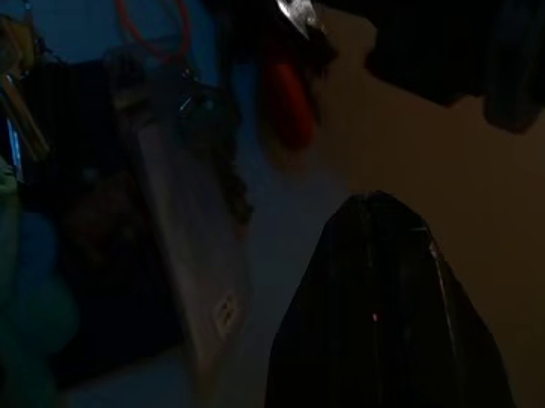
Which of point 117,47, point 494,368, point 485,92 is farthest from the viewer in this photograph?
point 117,47

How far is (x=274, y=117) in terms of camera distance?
0.782 feet

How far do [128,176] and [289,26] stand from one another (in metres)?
0.082

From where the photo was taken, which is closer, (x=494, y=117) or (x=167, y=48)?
(x=494, y=117)

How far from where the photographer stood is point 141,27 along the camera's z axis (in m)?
0.210

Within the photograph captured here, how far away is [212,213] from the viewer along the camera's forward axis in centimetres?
22.4

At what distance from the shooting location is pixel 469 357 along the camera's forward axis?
0.073 metres

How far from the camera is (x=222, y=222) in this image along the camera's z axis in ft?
0.752

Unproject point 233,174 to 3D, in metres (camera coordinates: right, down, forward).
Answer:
(-0.015, -0.011, 0.233)

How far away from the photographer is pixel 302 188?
0.252m

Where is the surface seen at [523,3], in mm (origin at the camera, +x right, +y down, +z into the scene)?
(55, -44, 123)

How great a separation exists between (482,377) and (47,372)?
13.7cm

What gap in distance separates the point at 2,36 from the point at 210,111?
7.0cm

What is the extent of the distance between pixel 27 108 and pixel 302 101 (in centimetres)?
10.3

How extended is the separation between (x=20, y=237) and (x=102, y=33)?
2.96 inches

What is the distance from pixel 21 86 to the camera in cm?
17.7

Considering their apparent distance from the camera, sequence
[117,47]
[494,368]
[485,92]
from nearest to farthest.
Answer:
[494,368], [485,92], [117,47]

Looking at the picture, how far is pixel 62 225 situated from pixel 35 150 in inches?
0.91

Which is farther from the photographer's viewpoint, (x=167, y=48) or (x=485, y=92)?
(x=167, y=48)

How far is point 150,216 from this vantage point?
20.1 centimetres

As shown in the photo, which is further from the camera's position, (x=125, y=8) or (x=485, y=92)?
(x=125, y=8)

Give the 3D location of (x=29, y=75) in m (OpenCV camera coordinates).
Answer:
(-0.070, -0.037, 0.178)

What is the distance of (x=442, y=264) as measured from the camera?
8.8 cm
